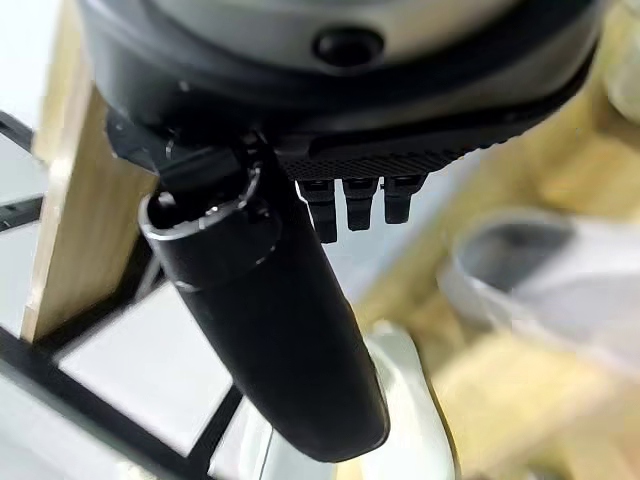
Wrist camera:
Which would the camera see as farther away: the surface at [544, 26] or the surface at [286, 397]?

the surface at [286, 397]

Figure out whether the surface at [599, 463] or the surface at [67, 233] is nearer the camera.

the surface at [599, 463]

Find how much deeper the surface at [86, 206] is than the surface at [82, 62] in this image.

6.0 cm

how far is it the surface at [599, 463] to the surface at [86, 206]

40.4 cm

Can you measure the surface at [544, 26] to the surface at [286, 397]?

8.2 cm

I want to know how far the surface at [82, 62] is from the surface at [619, 305].

34.1 cm

